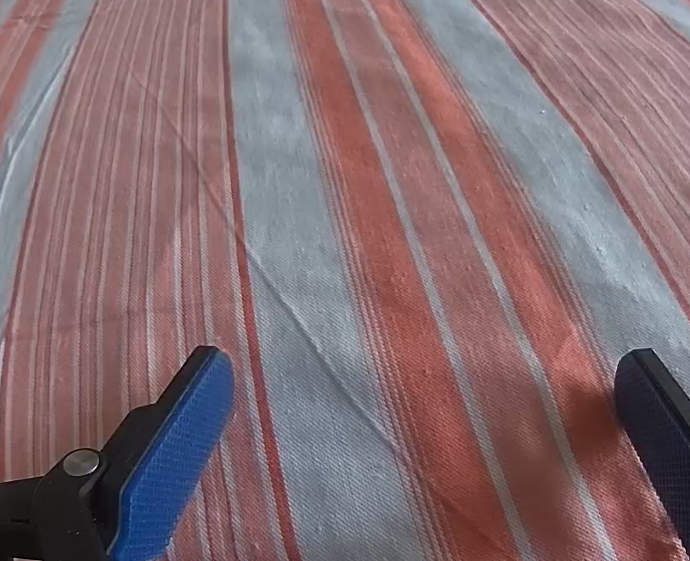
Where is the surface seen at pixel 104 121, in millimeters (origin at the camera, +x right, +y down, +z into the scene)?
(-96, -58, 184)

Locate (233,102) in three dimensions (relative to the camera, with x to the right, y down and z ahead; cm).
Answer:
(-4.1, -6.2, 17.7)

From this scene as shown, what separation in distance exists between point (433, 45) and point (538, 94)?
0.046m

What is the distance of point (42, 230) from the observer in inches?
6.22

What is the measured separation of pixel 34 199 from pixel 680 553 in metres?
0.219

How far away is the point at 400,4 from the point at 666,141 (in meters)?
0.124

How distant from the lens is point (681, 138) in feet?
0.473

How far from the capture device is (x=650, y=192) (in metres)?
0.135

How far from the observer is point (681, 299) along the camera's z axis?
0.382ft

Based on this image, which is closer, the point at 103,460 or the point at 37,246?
the point at 103,460

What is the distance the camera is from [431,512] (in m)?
0.102

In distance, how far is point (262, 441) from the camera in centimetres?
11.5

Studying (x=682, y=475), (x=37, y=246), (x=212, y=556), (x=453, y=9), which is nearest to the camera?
(x=682, y=475)

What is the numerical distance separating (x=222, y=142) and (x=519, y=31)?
0.400 feet

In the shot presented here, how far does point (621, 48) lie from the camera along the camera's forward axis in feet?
0.564

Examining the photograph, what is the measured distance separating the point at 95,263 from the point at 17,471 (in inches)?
2.63

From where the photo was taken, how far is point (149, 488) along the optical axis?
3.11 inches

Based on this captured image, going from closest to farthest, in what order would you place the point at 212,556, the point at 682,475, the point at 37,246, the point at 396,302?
the point at 682,475, the point at 212,556, the point at 396,302, the point at 37,246

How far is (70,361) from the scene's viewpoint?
0.431ft

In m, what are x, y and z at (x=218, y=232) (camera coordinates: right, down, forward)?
(-0.036, -0.013, 0.147)

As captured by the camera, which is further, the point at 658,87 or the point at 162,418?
the point at 658,87

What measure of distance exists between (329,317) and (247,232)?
0.120ft

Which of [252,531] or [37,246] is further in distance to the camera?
[37,246]
